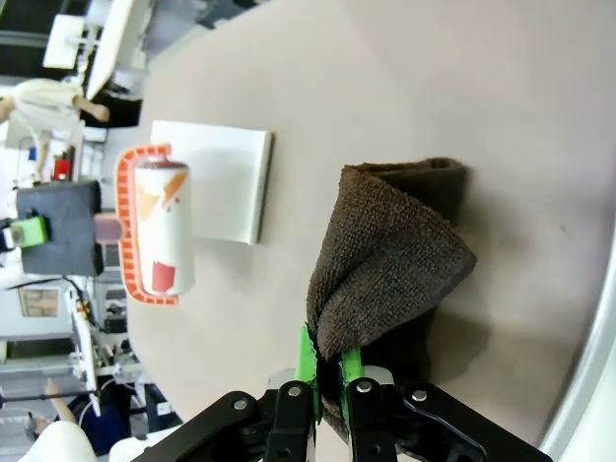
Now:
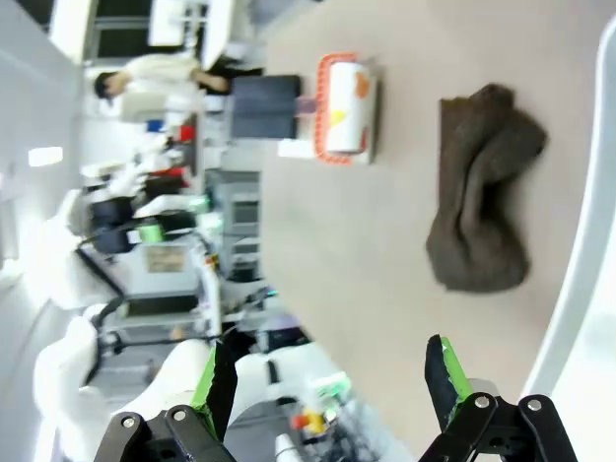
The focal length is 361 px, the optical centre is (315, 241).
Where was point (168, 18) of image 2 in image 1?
[64, 38]
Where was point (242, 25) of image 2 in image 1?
[132, 52]
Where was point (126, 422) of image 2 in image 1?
on the gripper
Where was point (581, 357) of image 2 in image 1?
out of view
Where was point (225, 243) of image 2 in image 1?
[96, 291]
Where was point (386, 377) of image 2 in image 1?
out of view
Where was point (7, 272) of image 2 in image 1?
out of view
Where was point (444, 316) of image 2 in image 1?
hidden
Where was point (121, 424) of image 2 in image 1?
on the gripper
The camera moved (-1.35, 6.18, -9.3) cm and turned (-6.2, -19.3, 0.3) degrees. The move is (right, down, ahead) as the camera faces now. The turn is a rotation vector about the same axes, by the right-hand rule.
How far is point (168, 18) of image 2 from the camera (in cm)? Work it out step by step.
In image 1: (64, 38)
Lens distortion: too large to triangulate
Depth ≈ 373.5 cm
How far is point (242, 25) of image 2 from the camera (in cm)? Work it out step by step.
In image 1: (132, 52)
Lens distortion: too large to triangulate
Depth ≈ 142.5 cm
